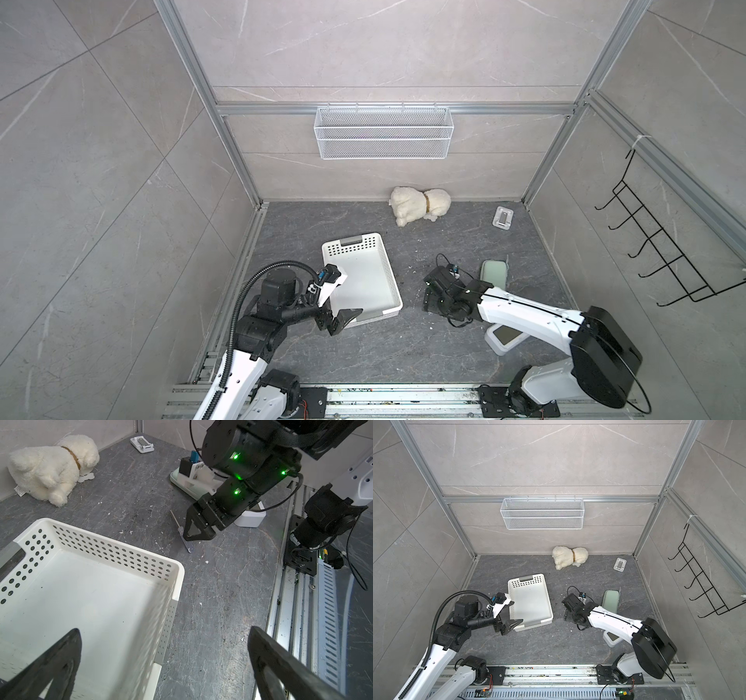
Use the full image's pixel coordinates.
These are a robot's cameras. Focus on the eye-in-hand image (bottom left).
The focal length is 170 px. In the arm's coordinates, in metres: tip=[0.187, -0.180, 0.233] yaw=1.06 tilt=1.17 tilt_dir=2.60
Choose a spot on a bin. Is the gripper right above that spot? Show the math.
Bin: pixel (107, 597)
Spot straight below the gripper: (159, 669)
Gap right in the picture ≈ -0.102 m
Gap up in the picture ≈ 0.118 m
Picture right, in the arm's axes = (cos(yaw), sin(yaw)) = (cos(1.06), sin(1.06)) = (0.489, 0.872)
Picture up, in the arm's axes = (-sin(yaw), cos(yaw)) = (-0.872, 0.489)
Move = gap right * picture right + gap up * picture up = -0.102 * (0.489, 0.872) + 0.118 * (-0.872, 0.489) = (-0.153, -0.031) m
Goal = tip + move = (0.187, -0.180) + (-0.153, -0.031) = (0.034, -0.211) m
Length of the move = sqrt((-0.153)^2 + (-0.031)^2) = 0.156 m
Lined up (within 0.02 m)? 0.156 >= 0.02, so no
